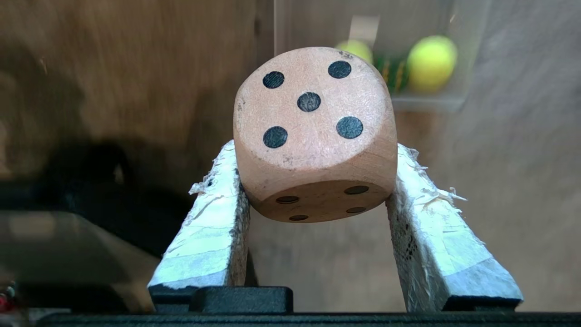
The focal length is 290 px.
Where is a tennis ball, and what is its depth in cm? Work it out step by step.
Position in the image: (434, 52)
Edges: (408, 63), (455, 63)
Span in the image = 455 − 408 = 47 px
Actual span ≈ 6.5 cm
Depth = focal length × actual span ÷ span in the image = 290 × 6.5 ÷ 47 = 40.1 cm
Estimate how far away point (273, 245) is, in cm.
59.2
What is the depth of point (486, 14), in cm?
43.9
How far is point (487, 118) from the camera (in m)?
0.496
